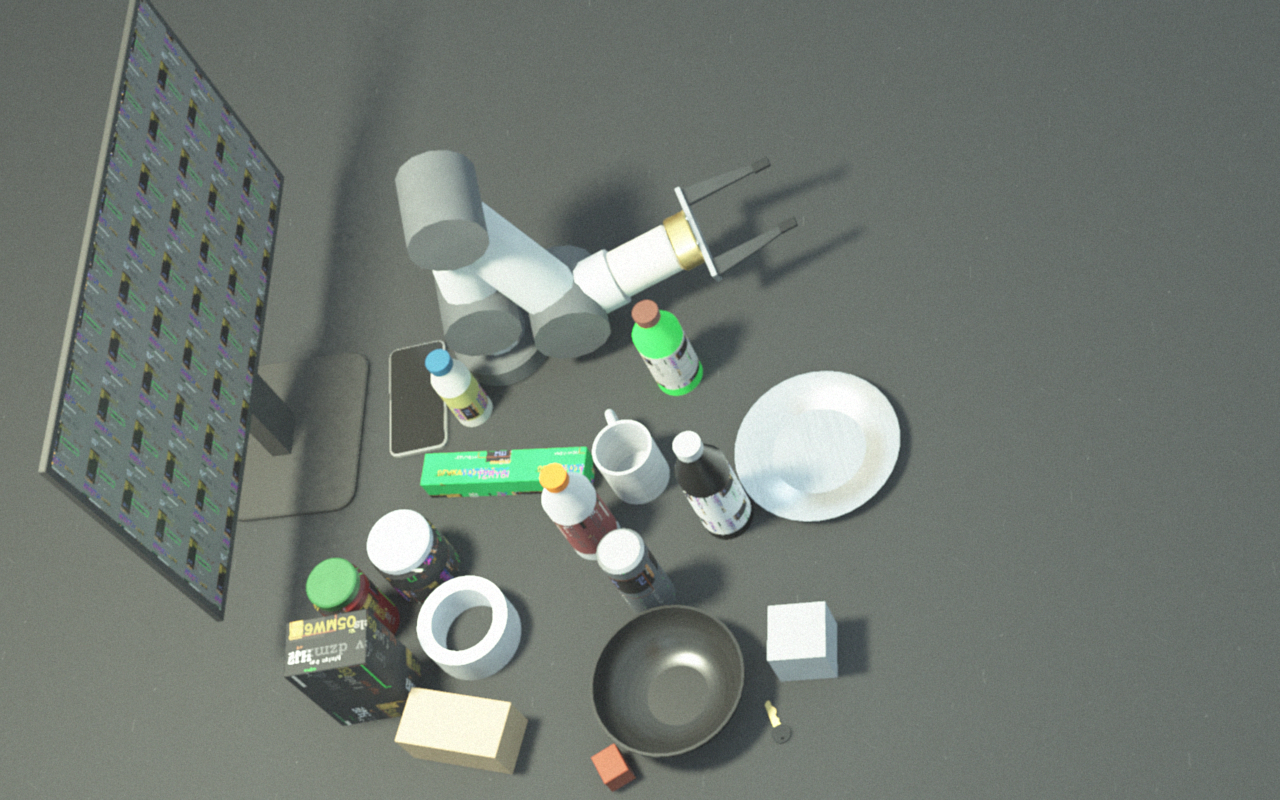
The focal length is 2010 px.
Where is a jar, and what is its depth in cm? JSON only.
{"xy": [349, 592], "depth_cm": 222.1}
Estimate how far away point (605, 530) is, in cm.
226.0
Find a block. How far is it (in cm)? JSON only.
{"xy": [613, 767], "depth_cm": 213.5}
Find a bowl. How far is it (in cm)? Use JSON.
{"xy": [667, 681], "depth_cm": 219.3}
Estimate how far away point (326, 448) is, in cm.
247.0
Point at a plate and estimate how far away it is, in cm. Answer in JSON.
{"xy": [817, 446], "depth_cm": 228.0}
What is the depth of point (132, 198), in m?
2.16
